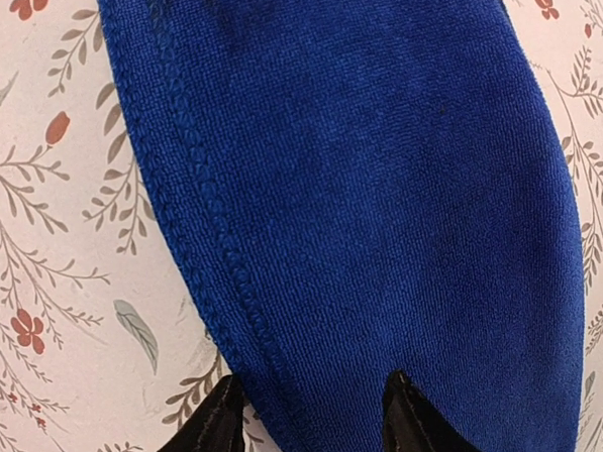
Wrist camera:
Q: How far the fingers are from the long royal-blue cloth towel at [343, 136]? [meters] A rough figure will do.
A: 0.07 m.
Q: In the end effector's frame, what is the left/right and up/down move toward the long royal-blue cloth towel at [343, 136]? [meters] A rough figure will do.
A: Right: 0.01 m / up: 0.07 m.
